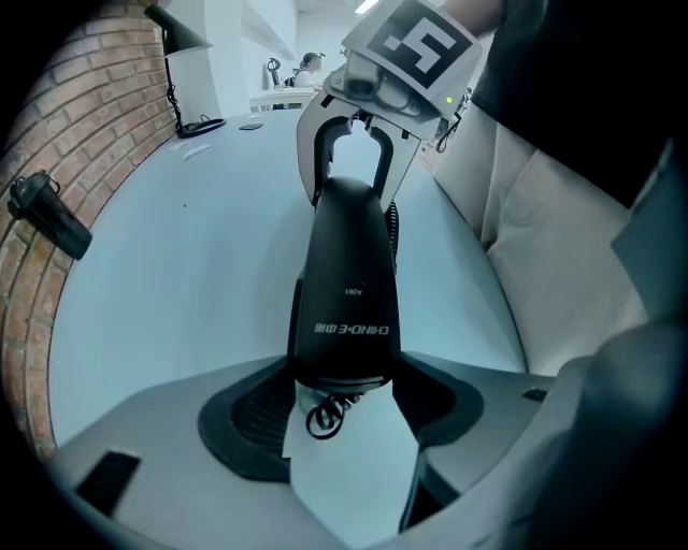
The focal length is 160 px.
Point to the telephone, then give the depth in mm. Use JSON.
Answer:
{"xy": [347, 269], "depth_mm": 97}

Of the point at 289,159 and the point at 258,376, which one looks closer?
the point at 258,376

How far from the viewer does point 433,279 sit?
16.3 cm

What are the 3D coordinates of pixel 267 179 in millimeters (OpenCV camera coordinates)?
(-110, -135, 204)

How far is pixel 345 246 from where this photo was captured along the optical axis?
103 mm

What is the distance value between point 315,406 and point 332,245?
11.6 cm

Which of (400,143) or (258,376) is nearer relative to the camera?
(258,376)

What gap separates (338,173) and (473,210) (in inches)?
9.04

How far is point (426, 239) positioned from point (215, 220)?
26.1 cm

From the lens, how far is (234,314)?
4.71 inches

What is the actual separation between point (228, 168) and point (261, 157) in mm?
61

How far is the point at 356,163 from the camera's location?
0.257 m

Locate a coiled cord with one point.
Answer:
(321, 417)

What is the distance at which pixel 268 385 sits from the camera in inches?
2.70

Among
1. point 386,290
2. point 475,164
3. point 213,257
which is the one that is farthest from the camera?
point 475,164

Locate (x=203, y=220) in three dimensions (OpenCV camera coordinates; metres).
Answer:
(-0.171, -0.064, 0.159)

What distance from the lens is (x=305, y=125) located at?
0.380 feet

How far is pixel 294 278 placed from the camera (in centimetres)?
14.2

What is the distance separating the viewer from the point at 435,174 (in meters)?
0.275
